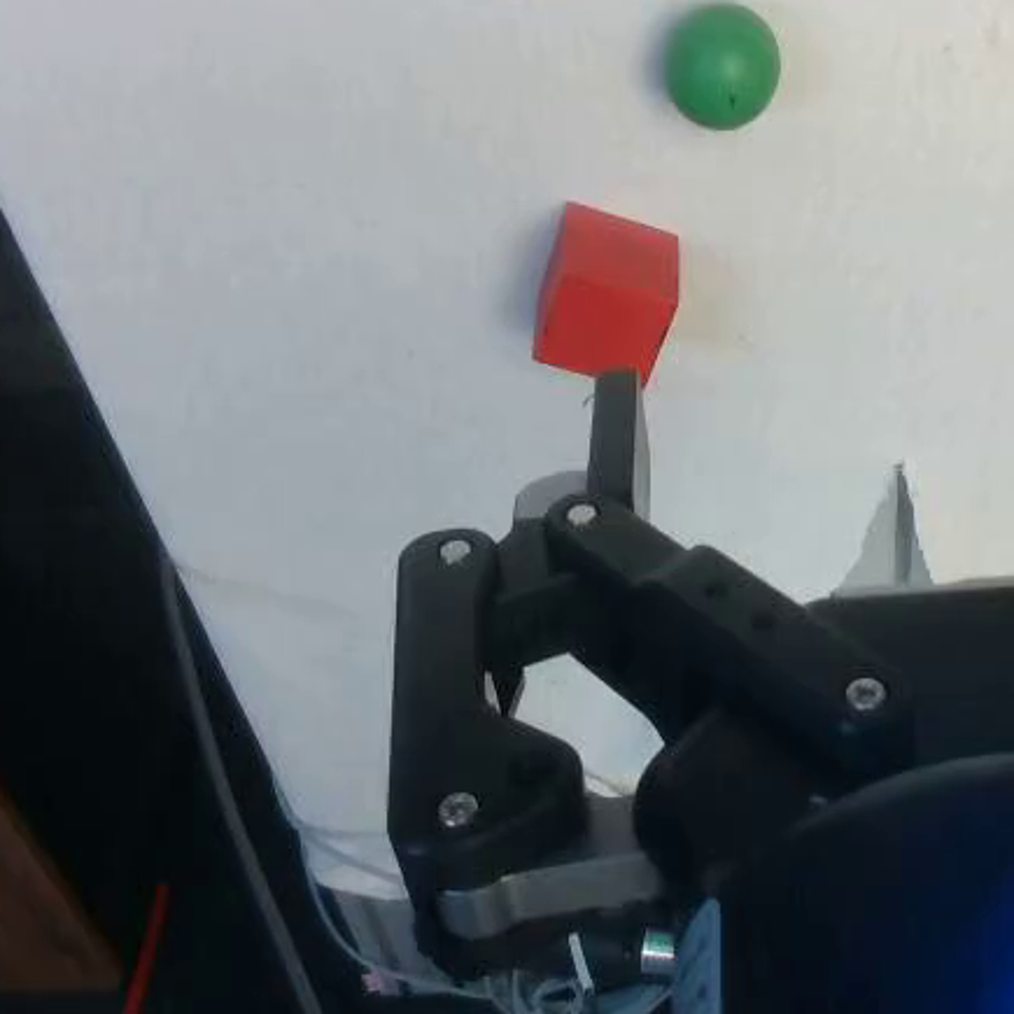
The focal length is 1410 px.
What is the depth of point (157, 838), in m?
1.236
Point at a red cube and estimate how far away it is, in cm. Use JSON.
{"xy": [609, 294], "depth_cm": 56.7}
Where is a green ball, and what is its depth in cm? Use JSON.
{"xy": [723, 66], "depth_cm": 51.3}
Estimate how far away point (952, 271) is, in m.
0.620
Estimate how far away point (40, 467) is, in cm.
139.5
